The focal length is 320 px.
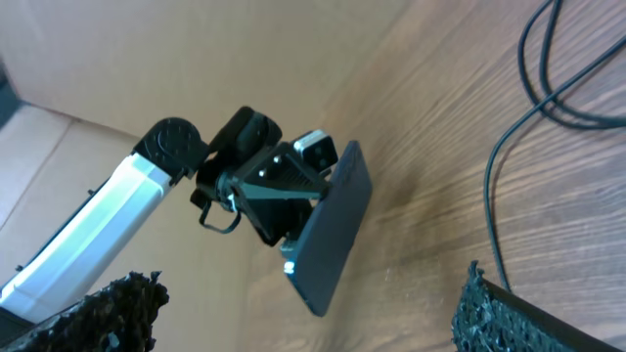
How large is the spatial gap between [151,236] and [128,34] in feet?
2.01

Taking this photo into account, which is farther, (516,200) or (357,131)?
(357,131)

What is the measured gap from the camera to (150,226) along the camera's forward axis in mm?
1027

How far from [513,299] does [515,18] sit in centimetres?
38.7

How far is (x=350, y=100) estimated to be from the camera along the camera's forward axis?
69.0cm

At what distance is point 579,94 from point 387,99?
30.4 cm

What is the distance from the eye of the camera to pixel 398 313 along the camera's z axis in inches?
15.21

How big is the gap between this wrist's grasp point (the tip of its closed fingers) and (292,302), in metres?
0.62

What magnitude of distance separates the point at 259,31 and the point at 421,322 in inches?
23.70

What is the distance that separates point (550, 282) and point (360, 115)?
17.15 inches

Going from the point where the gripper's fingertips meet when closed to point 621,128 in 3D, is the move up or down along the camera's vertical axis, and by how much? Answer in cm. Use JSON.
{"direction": "up", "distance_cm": 6.9}

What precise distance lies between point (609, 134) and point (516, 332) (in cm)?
25.8

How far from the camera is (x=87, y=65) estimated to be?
783mm

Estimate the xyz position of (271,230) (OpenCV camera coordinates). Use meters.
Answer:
(-0.042, 0.061, 0.348)

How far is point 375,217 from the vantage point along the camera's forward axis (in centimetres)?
48.6

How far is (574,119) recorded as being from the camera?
26.6 cm

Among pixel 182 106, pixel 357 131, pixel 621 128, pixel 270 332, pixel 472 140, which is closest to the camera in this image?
pixel 621 128

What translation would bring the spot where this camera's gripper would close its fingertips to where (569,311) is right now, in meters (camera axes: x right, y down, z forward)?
(0.193, 0.067, 0.138)

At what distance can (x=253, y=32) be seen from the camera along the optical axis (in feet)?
2.18

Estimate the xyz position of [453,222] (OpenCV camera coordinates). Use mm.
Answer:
(159, 53, 350)

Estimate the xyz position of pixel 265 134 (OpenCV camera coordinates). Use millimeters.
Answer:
(-56, -51, 402)

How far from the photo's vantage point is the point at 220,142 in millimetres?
386

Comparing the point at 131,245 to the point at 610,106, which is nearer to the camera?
the point at 610,106

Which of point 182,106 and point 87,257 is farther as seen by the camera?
point 182,106

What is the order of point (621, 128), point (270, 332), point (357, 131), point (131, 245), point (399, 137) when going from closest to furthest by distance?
point (621, 128), point (399, 137), point (357, 131), point (270, 332), point (131, 245)

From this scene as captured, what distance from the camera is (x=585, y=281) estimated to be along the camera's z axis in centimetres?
23.0

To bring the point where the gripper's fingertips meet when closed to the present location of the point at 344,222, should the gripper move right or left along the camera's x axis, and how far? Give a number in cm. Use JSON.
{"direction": "right", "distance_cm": 3.3}
